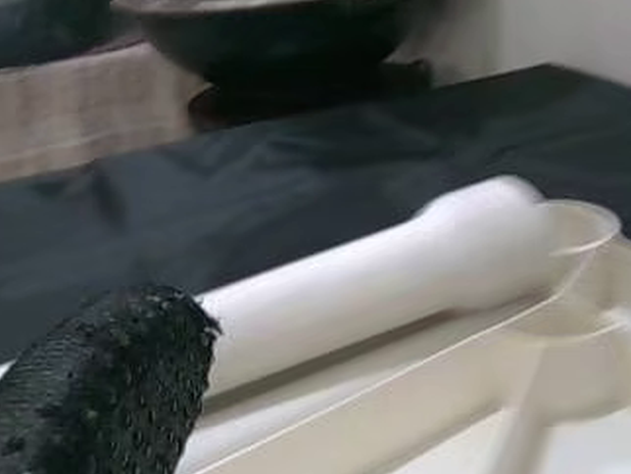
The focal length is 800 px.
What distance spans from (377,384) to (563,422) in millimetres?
72

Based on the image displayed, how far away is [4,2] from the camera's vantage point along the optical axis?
1.05 metres

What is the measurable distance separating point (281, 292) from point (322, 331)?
0.02 m

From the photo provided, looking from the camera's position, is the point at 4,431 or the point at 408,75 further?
the point at 408,75

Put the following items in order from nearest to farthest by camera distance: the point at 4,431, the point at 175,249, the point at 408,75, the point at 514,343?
the point at 4,431 → the point at 514,343 → the point at 175,249 → the point at 408,75

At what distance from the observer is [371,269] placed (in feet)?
1.00

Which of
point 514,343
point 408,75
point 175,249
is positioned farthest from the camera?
point 408,75

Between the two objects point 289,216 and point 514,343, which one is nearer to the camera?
point 514,343

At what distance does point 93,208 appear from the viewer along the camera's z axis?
0.55 meters

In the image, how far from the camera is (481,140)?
1.908 ft

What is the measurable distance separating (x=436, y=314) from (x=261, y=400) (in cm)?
8.0

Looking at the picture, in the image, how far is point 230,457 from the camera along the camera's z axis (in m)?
0.26

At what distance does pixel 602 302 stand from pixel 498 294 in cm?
6.4

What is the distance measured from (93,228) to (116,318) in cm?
45.3

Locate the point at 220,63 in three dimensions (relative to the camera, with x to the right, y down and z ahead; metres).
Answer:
(-0.097, -0.183, 0.850)

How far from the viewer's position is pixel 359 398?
280mm

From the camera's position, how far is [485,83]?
73.4 cm

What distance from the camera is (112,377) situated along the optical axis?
0.259ft

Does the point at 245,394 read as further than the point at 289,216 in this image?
No

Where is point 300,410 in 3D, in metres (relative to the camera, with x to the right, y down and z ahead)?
(-0.005, 0.063, 0.290)

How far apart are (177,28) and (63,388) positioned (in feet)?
2.60

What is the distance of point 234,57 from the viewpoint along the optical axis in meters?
0.84

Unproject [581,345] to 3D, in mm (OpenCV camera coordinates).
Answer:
(106, 43, 306)
